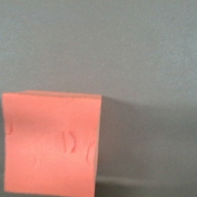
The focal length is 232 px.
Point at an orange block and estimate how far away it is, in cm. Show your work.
Position in the image: (51, 144)
Endpoints: (5, 141), (98, 147)
Apparent span = √((98 - 5)² + (147 - 141)²) = 93 px
Real span ≈ 5.5 cm
Depth = focal length × real span / apparent span = 232 × 5.5 / 93 = 13.7 cm
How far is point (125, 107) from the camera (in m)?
0.19
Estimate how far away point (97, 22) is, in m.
0.18
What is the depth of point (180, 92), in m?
0.18
